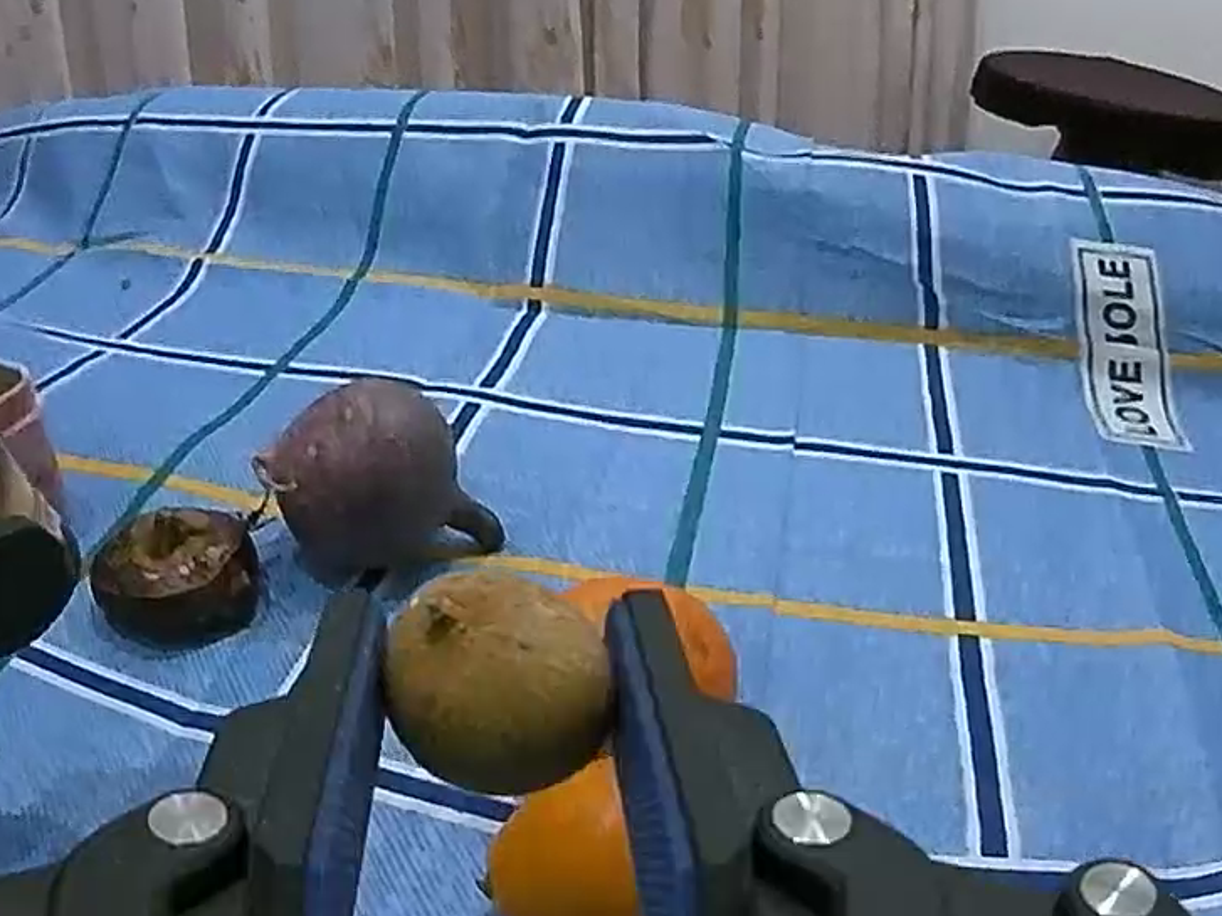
Query: Printing this photo line by line beginning at the top, would the purple fruit at (357, 474) start printing earlier than the orange at (562, 854)?
Result: Yes
Query: If the camera faces along -z, as in OpenGL, which would have the smaller z coordinate, the orange at (562, 854) or the purple fruit at (357, 474)?
Result: The purple fruit
Query: If y increases upward from the bottom of the image, is the y of the orange at (562, 854) minus the y of the purple fruit at (357, 474) negative or positive?
Result: Negative
Query: Would the purple fruit at (357, 474) need a longer hook than the orange at (562, 854) to pull it in to the camera?
Result: Yes
Query: If the orange at (562, 854) were shoved straight away from the purple fruit at (357, 474), which way would it slide in the camera's view, left or right?
Result: Right
